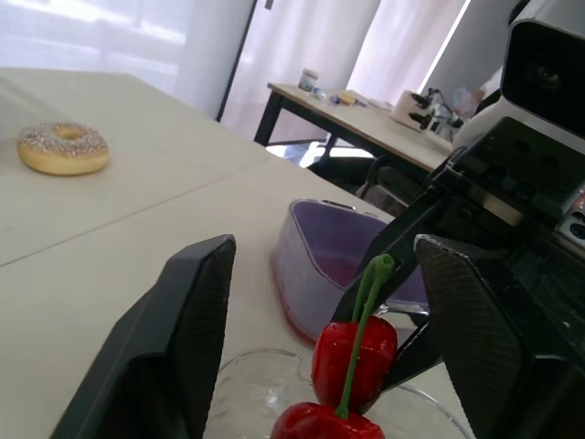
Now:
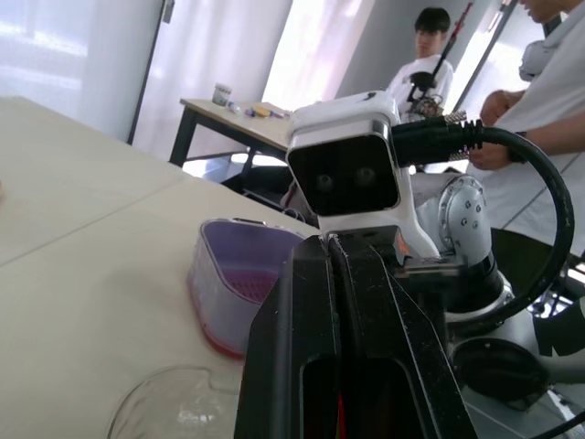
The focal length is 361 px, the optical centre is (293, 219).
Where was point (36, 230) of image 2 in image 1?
[133, 195]
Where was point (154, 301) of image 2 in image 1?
[238, 277]
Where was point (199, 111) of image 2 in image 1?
[285, 95]
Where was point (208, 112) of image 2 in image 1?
[294, 96]
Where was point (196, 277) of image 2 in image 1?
[281, 257]
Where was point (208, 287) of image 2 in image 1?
[295, 269]
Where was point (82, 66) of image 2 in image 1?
[180, 51]
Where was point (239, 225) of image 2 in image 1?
[329, 208]
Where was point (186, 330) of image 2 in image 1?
[268, 311]
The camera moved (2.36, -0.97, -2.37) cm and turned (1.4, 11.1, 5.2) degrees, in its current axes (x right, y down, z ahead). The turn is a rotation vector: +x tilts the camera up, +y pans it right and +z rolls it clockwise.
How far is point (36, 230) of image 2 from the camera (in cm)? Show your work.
Same point in image 1: (133, 195)
Lens distortion: small
Without the rotation = (133, 195) rotated by (-1.4, -11.1, -5.2) degrees = (39, 221)
Disparity in y = 221 - 230 = -9 px, too small to triangulate
Estimated depth: about 38.1 cm
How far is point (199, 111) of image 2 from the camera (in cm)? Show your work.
Same point in image 1: (285, 95)
Lens distortion: small
Without the rotation = (285, 95) rotated by (-1.4, -11.1, -5.2) degrees = (203, 106)
Disparity in y = 106 - 111 = -5 px, too small to triangulate
Estimated depth: about 131.2 cm
